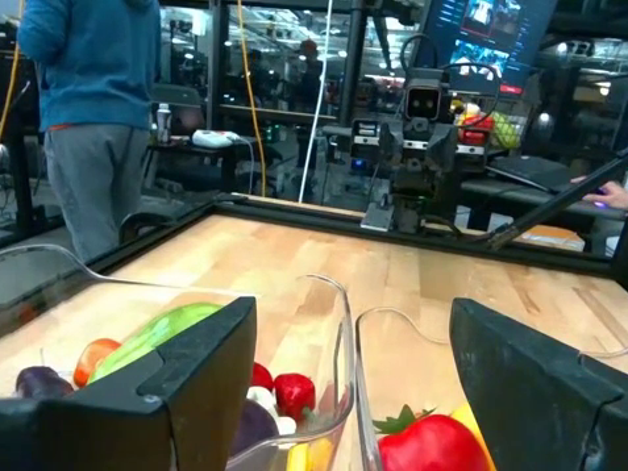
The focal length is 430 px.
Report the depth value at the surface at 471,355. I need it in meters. 0.093 meters
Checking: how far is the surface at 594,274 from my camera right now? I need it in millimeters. 680 millimeters
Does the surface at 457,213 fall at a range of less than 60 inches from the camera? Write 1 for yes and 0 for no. 1
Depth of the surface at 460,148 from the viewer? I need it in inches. 22.0 inches
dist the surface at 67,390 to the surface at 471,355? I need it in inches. 11.7 inches
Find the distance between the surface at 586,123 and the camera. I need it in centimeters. 293.6 centimeters
